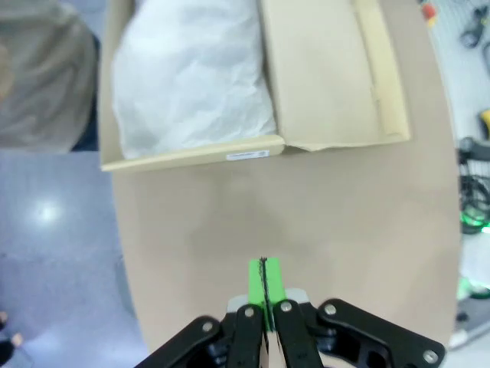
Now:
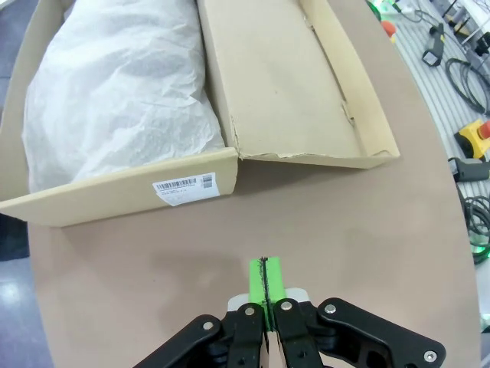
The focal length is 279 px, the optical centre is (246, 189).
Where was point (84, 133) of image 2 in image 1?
[169, 107]
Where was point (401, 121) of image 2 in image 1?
[420, 106]
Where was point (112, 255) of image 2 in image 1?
[183, 193]
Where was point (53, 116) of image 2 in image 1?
[141, 92]
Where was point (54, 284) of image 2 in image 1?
[134, 214]
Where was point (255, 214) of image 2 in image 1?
[292, 169]
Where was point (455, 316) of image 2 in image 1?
[436, 274]
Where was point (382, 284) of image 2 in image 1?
[379, 235]
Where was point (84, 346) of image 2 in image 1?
[155, 260]
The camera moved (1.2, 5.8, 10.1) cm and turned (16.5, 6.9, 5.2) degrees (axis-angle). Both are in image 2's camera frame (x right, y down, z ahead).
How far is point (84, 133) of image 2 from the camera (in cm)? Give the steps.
Match in image 1: (169, 107)
Lens distortion: too large to triangulate
Depth ≈ 23.0 cm
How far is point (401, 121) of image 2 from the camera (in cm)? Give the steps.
Match in image 1: (420, 106)
Lens distortion: too large to triangulate
Depth ≈ 36.0 cm
